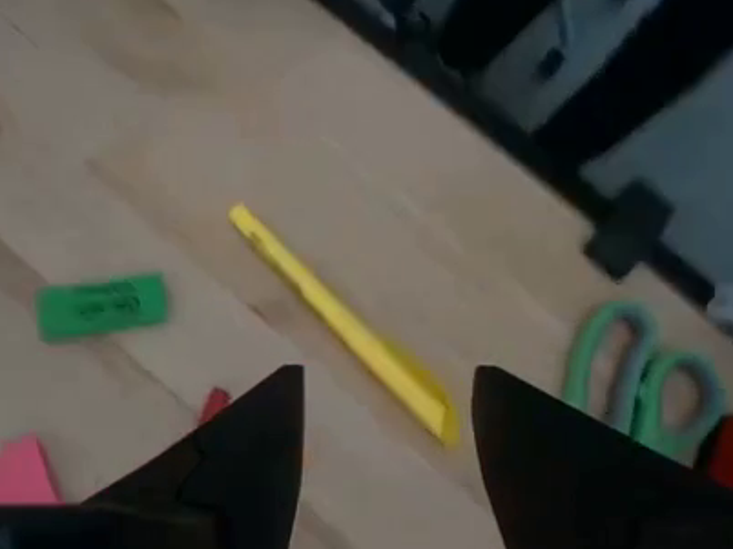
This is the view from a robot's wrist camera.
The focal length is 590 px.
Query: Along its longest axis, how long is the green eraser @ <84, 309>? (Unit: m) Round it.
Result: 0.05
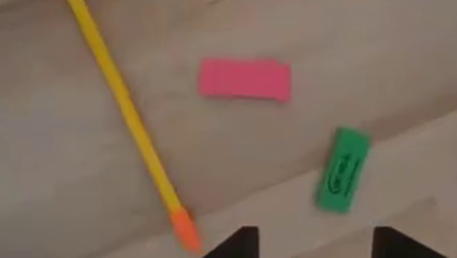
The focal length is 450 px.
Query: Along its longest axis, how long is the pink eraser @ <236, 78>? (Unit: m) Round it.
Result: 0.05
